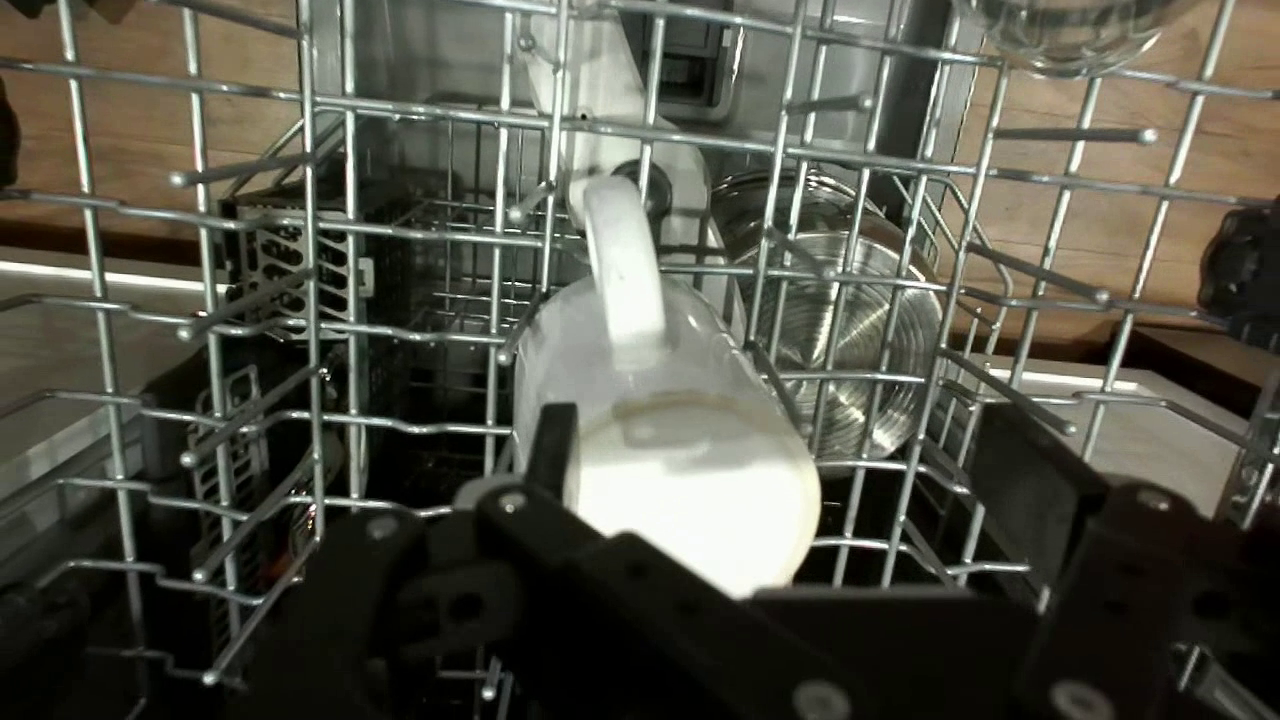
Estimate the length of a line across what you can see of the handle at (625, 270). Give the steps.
True size ≈ 1.5 cm
Opposite edges: (594, 277), (656, 265)
Size in the image = √((656 - 594)² + (277 - 265)²) = 63 px
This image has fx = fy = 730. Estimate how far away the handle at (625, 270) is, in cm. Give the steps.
Depth = focal length × true size / size in the image = 730 × 1.5 / 63 = 17.4 cm
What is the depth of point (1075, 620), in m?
0.082
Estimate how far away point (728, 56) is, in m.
0.653
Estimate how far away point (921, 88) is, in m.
0.661
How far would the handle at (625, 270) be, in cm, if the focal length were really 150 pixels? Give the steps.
Depth = focal length × true size / size in the image = 150 × 1.5 / 63 = 3.6 cm
